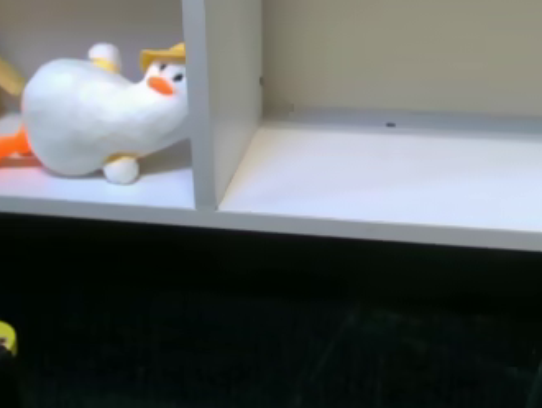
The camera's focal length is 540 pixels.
> Which side should I shove the white goose plush from, right or left, so it slides out of the frame across the more distant side edge? Format: JSON
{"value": "left"}
> If the image were rotated a full 360 degrees, which side would the white goose plush be on, right or left? Format: JSON
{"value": "left"}
